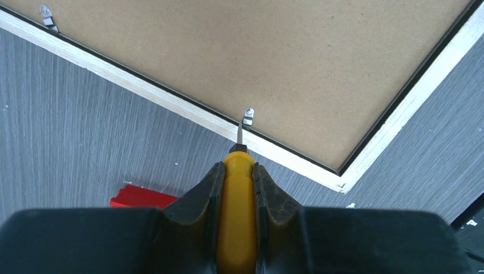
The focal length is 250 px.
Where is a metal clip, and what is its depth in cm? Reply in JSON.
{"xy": [247, 119], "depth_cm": 22.4}
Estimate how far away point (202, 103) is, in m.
0.223
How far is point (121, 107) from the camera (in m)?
0.241
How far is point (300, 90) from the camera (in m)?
0.207
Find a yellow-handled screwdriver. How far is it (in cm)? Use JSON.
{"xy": [237, 236], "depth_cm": 8.8}
